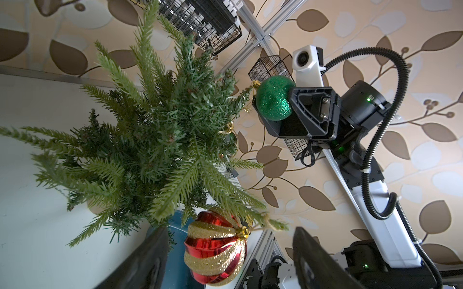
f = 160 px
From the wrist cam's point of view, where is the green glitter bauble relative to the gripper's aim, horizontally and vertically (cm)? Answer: Right 6 centimeters / up 4 centimeters.
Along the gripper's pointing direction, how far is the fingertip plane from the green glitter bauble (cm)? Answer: Approx. 17 centimeters.
